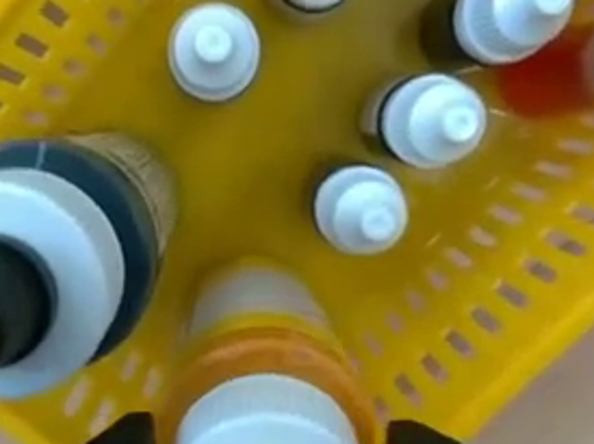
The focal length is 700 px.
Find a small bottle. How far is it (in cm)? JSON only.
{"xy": [24, 250], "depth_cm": 8.0}
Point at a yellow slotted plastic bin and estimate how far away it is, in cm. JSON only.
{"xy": [545, 226], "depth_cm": 14.0}
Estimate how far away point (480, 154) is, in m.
0.166
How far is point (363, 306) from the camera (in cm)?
17.9
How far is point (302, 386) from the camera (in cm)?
9.7
